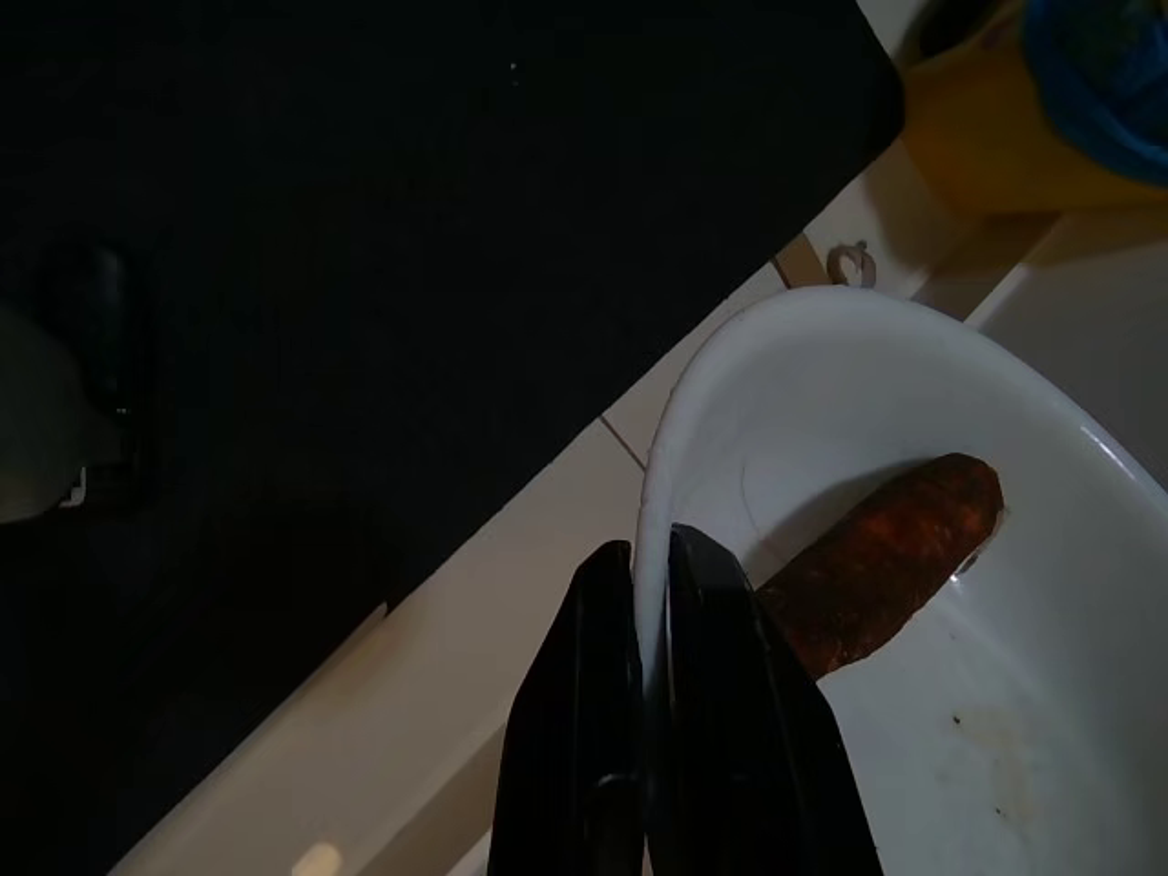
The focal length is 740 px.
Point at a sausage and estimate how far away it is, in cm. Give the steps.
Position in the image: (876, 561)
Edge pixels: (851, 511), (926, 600)
Apparent size = √((926 - 851)² + (600 - 511)²) = 116 px
Actual size ≈ 2.1 cm
Depth = focal length × actual size / apparent size = 740 × 2.1 / 116 = 13.4 cm
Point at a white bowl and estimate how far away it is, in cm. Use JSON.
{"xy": [949, 729], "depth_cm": 15.2}
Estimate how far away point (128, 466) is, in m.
0.56
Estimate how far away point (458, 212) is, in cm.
62.5
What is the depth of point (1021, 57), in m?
0.58
